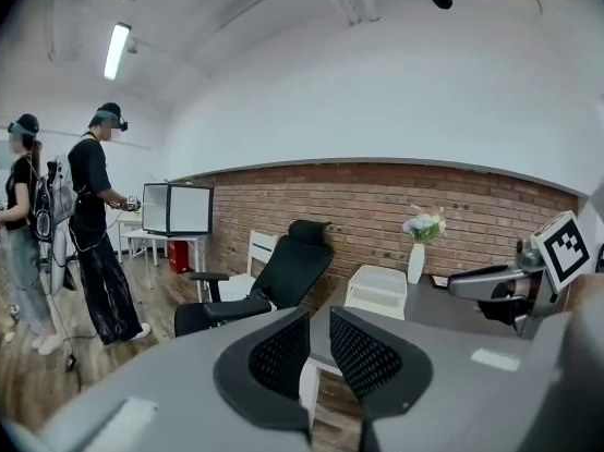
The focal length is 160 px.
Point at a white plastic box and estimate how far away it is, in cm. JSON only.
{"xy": [377, 290], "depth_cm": 50.6}
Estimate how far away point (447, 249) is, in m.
0.846
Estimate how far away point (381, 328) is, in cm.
7.5
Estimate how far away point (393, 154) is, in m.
0.828
